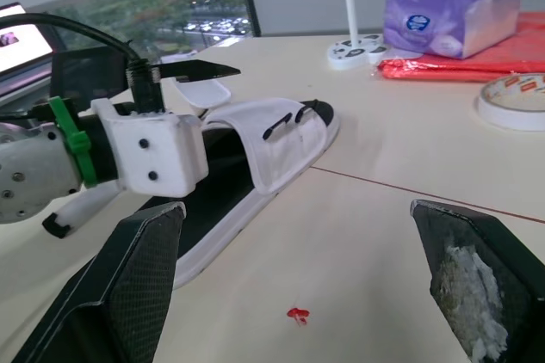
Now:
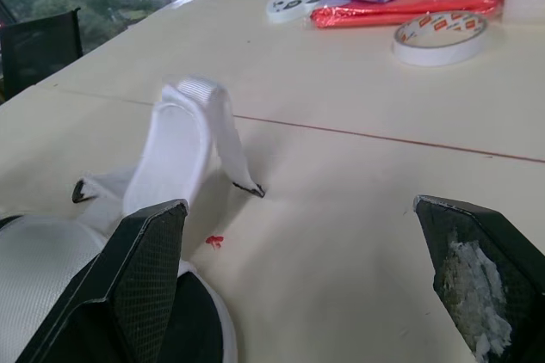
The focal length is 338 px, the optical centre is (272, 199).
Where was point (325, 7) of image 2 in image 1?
[396, 58]
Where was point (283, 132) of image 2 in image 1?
[369, 190]
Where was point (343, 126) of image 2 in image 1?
[439, 189]
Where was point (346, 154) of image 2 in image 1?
hidden
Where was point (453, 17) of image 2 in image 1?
[544, 80]
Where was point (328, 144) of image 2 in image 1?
hidden
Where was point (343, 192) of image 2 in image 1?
hidden
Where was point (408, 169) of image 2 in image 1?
hidden
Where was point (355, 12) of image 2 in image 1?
[427, 66]
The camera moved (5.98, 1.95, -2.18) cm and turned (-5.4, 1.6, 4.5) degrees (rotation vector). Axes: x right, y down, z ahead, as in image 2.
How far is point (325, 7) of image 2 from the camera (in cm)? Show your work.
Same point in image 1: (396, 58)
Lens distortion: small
Corrected for the turn = (396, 58) rotated by (5.4, -1.6, -4.5) degrees = (378, 11)
Parallax in x = 378 - 325 = 53 px
Pixels from centre = 378 - 272 = 106 px
Depth = (focal length * move right - pixels from centre * move ahead) / parallax = (338 * 5.98 - 106 * (-2.18)) / 53 = (2021.24 - (-231.08)) / 53 = 2252.32 / 53 = 42.5 cm
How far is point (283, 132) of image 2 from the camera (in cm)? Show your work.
Same point in image 1: (369, 190)
Lens distortion: small
Corrected for the turn = (369, 190) rotated by (5.4, -1.6, -4.5) degrees = (357, 151)
Parallax in x = 357 - 283 = 74 px
Pixels from centre = 357 - 272 = 85 px
Depth = (focal length * move right - pixels from centre * move ahead) / parallax = (338 * 5.98 - 85 * (-2.18)) / 74 = (2021.24 - (-185.3)) / 74 = 2206.54 / 74 = 29.8 cm
